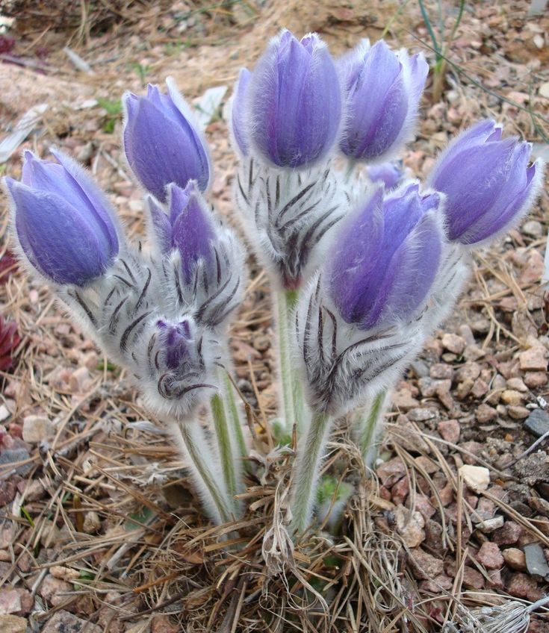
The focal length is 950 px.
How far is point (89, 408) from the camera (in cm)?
43.5
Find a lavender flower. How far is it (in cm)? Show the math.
Position in the image: (370, 297)
Opposite edges: (321, 411), (417, 185)
Span in pixels = √((417 − 321)² + (411 − 185)²) = 246 px
Actual span ≈ 6.7 cm
Depth = focal length × actual span ÷ span in pixels = 950 × 6.7 ÷ 246 = 25.9 cm
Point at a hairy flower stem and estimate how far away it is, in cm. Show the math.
Position in the image: (288, 365)
Opposite edges: (284, 290), (297, 435)
Span in pixels = √((297 − 284)² + (435 − 290)²) = 146 px
Actual span ≈ 5.2 cm
Depth = focal length × actual span ÷ span in pixels = 950 × 5.2 ÷ 146 = 33.8 cm
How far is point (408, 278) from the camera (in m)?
0.25
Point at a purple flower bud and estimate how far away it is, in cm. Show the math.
Position in the image: (386, 257)
Opposite edges: (355, 323), (417, 186)
Span in pixels = √((417 − 355)² + (323 − 186)²) = 150 px
Actual span ≈ 4.0 cm
Depth = focal length × actual span ÷ span in pixels = 950 × 4.0 ÷ 150 = 25.3 cm
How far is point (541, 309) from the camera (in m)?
0.43
